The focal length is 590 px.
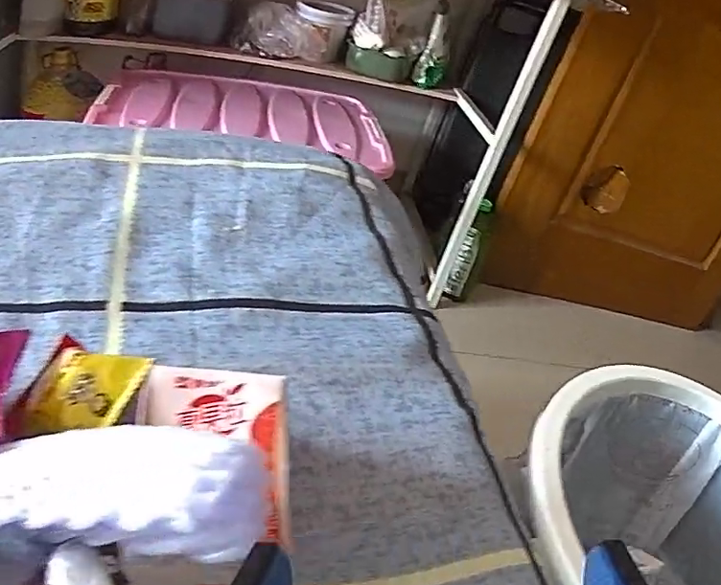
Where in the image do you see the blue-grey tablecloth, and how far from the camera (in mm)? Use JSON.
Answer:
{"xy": [213, 239], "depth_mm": 331}

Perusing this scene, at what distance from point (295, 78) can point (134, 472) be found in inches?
48.00

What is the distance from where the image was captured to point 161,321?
0.890 ft

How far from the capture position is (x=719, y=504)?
34.8 cm

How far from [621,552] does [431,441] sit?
15.1 cm

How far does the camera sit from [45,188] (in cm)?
33.7

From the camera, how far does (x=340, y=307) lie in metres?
0.31

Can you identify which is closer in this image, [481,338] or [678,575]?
[678,575]

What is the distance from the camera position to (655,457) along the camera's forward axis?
1.186 ft

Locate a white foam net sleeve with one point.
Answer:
[107,483]

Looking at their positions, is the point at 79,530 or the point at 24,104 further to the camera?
the point at 24,104

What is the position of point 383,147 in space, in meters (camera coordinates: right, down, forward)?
(0.035, -0.259, 1.032)

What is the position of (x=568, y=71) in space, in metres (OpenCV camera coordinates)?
(0.399, -0.464, 1.089)

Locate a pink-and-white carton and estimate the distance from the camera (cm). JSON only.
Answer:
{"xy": [227, 416], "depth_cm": 19.0}

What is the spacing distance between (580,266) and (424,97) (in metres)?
0.56

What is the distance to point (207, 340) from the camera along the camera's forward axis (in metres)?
0.26

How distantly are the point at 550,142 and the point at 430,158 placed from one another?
33.6cm

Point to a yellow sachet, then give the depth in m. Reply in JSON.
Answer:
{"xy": [83, 388], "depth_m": 0.190}

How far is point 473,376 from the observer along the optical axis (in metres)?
1.12

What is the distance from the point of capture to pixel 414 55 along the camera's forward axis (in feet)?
3.89

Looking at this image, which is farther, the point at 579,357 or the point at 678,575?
the point at 579,357
